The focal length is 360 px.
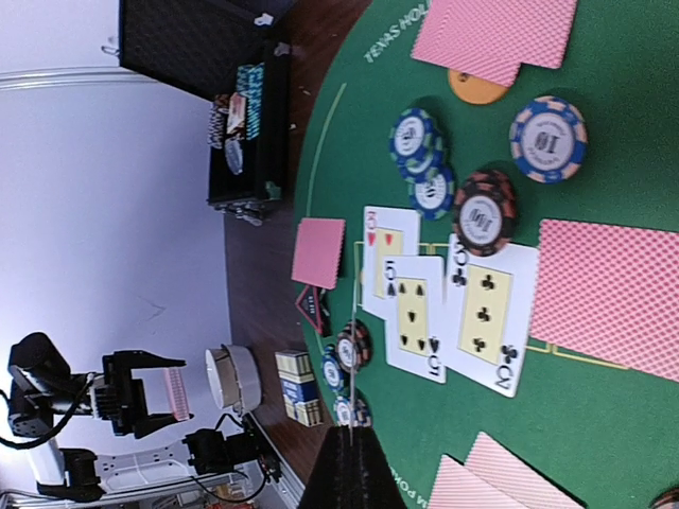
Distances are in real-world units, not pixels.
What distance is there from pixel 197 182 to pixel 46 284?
414 mm

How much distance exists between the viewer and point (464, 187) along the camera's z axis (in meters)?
0.194

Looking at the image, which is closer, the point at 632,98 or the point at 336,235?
the point at 632,98

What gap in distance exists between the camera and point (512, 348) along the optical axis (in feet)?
0.598

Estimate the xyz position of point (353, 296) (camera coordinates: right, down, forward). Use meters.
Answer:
(0.008, 0.039, 0.319)

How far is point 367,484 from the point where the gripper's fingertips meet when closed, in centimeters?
2.8

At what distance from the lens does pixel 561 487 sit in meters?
0.148

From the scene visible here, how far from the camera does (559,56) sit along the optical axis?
0.136 metres

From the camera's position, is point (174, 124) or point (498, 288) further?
point (174, 124)

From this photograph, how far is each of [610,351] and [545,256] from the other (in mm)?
59

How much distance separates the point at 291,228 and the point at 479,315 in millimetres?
277

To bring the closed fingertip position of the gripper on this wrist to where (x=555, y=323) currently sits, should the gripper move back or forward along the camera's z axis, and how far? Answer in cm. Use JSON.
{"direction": "forward", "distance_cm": 6.7}

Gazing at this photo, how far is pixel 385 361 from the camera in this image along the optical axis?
28.5 centimetres

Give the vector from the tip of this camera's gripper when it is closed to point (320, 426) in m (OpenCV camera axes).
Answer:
(-0.031, 0.159, 0.313)

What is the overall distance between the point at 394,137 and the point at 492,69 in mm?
84

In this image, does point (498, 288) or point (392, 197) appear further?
point (392, 197)

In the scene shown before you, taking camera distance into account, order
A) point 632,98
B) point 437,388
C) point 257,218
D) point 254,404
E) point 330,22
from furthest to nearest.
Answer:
point 254,404
point 257,218
point 330,22
point 437,388
point 632,98

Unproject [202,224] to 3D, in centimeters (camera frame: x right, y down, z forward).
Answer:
(-31.2, -6.1, 74.7)

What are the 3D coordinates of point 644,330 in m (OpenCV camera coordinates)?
(0.133, 0.035, 0.118)

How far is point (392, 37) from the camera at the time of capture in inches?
9.56

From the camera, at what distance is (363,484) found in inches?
2.59

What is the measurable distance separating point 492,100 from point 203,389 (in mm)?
864

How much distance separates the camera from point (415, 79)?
0.229m

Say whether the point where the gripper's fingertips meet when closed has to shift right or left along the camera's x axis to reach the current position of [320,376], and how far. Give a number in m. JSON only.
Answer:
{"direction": "left", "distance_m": 0.029}

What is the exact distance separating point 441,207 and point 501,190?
2.00 inches

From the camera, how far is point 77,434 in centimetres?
62.3

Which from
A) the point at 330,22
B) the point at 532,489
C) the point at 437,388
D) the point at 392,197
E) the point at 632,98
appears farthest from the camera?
the point at 330,22
